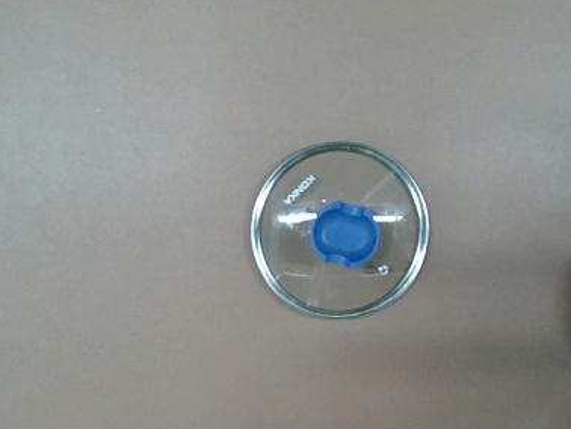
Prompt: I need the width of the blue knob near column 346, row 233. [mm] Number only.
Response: 61

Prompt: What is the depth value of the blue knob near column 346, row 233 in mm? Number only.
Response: 524

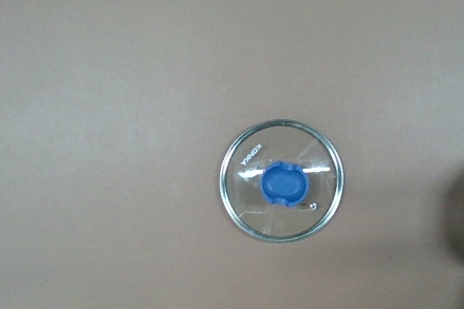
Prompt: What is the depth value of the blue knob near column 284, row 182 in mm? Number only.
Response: 527

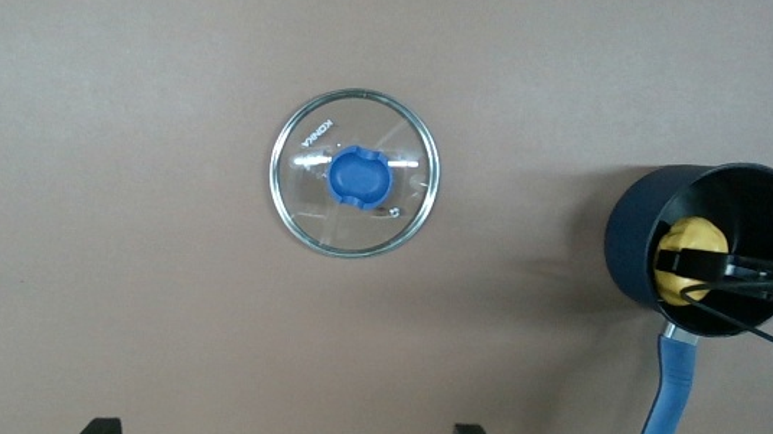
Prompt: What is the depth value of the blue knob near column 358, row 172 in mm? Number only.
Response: 525

